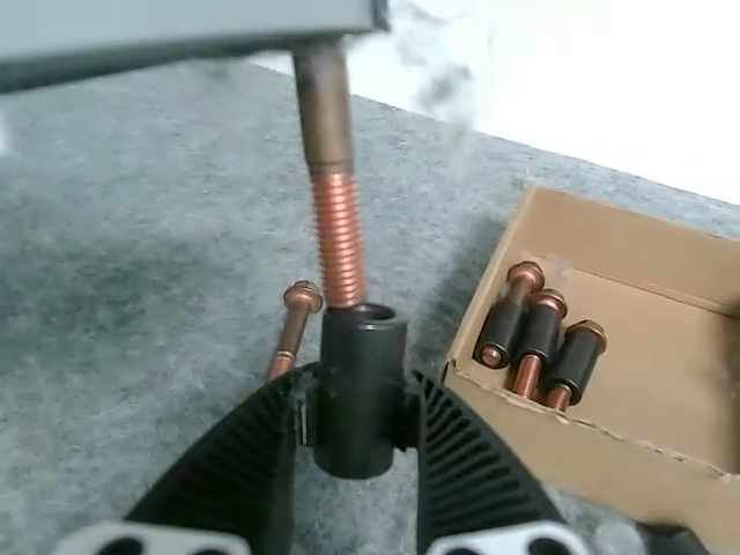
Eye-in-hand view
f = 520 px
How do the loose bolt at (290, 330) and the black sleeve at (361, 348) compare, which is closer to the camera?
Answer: black sleeve
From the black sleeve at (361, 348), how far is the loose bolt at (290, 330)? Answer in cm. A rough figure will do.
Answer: 15
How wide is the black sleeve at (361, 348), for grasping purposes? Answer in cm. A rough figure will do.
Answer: 2
